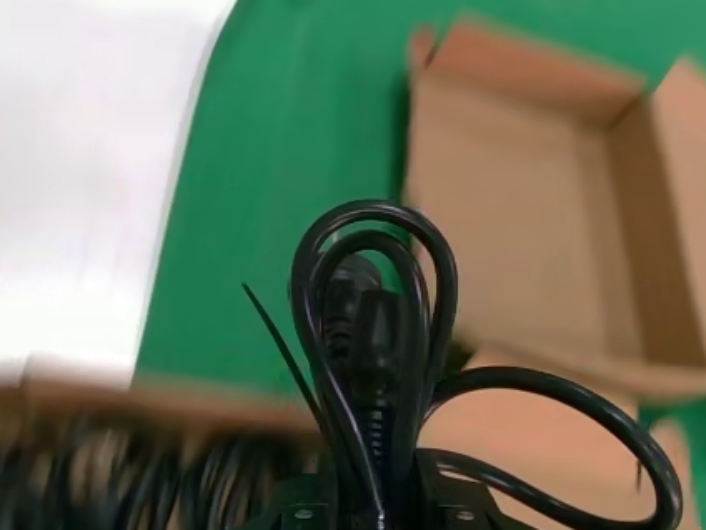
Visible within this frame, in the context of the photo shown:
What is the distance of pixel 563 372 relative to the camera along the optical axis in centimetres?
38.3

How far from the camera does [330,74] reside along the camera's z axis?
19.15 inches

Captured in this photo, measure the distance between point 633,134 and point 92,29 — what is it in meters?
0.421

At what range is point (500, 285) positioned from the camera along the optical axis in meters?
0.456

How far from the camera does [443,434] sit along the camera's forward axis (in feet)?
1.164

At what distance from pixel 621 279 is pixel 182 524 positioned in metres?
0.360

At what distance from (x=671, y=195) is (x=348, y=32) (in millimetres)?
274

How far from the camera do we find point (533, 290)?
0.465 metres

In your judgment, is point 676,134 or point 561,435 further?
point 676,134

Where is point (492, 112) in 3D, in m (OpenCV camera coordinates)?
(0.112, -0.123, 0.526)

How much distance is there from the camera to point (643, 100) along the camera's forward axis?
527 mm

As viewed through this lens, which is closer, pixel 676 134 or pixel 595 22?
pixel 676 134

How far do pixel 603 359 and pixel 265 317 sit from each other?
242 mm

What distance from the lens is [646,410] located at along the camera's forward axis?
453 millimetres

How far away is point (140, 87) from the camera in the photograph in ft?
1.398

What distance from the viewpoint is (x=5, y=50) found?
1.320ft

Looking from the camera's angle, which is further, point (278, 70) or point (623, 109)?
point (623, 109)

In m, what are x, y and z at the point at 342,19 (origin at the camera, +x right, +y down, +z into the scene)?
(-0.009, -0.197, 0.515)

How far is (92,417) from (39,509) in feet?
0.148

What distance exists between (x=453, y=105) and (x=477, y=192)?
79 mm

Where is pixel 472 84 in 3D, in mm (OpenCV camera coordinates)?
(95, -145, 521)

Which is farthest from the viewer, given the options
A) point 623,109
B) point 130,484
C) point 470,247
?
point 623,109

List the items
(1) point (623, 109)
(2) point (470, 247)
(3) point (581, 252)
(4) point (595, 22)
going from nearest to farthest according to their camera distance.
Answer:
(2) point (470, 247) < (3) point (581, 252) < (1) point (623, 109) < (4) point (595, 22)
